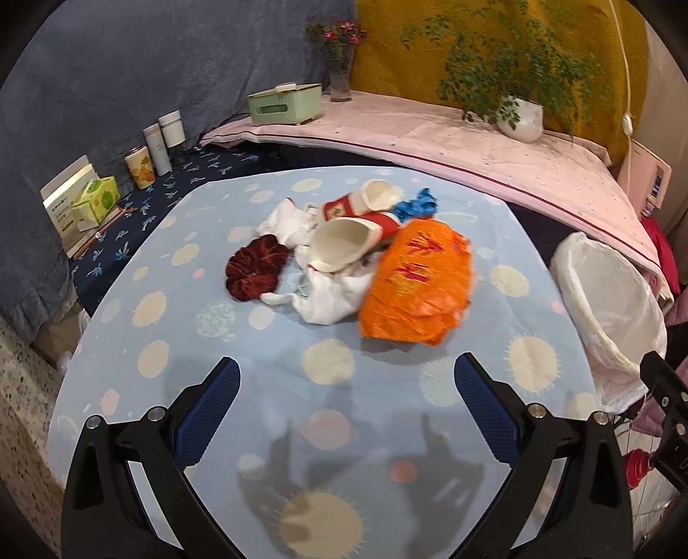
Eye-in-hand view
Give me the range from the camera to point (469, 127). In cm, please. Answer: It's roughly 64.0 centimetres from the lens.
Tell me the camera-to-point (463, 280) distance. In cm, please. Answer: Roughly 19.8 centimetres from the viewpoint.
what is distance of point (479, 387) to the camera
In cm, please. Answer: Approximately 8.4 centimetres.
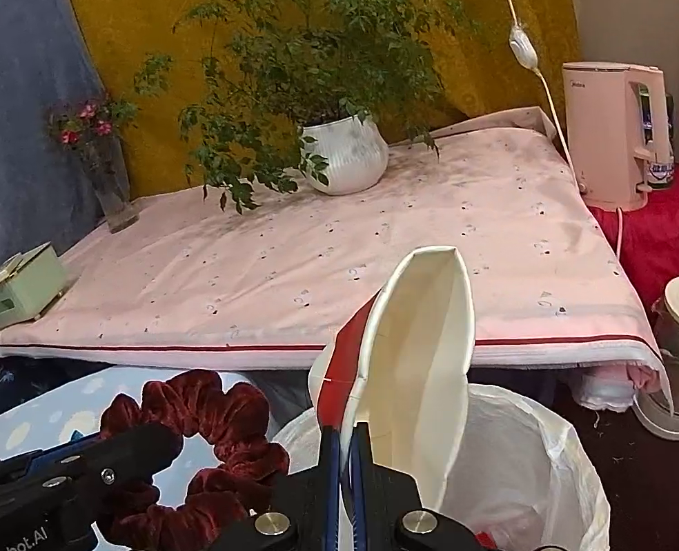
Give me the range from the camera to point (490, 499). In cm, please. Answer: It's roughly 34.4 centimetres from the lens.
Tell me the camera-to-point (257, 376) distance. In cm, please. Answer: Roughly 45.7 centimetres from the viewpoint.
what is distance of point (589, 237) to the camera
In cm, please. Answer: Approximately 43.7 centimetres.
